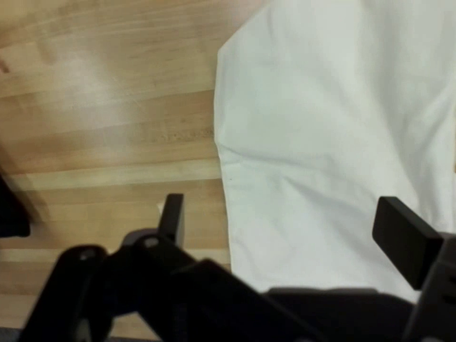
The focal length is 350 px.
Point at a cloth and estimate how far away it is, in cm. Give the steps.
Position in the image: (317, 142)
Edge pixels: (218, 150), (455, 150)
Apparent span = 455 - 218 = 237 px
True span ≈ 23.5 cm
Depth = focal length * true span / apparent span = 350 * 23.5 / 237 = 34.7 cm
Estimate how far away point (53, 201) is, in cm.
47.9
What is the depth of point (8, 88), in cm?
40.8
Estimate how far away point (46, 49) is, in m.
0.38
